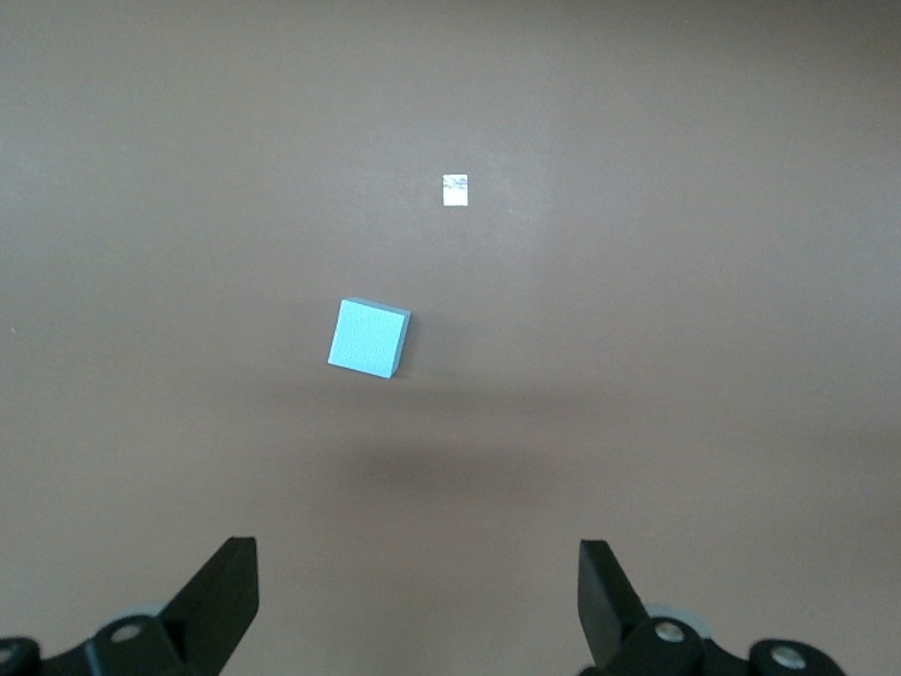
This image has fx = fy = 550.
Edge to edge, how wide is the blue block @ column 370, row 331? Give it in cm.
Close to 6.1 cm.
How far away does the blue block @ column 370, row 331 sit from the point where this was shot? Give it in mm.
503 mm, roughly.
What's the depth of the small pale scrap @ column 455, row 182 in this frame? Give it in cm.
Looks like 54.0 cm.
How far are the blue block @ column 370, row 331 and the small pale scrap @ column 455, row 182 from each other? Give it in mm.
I'd say 172 mm.
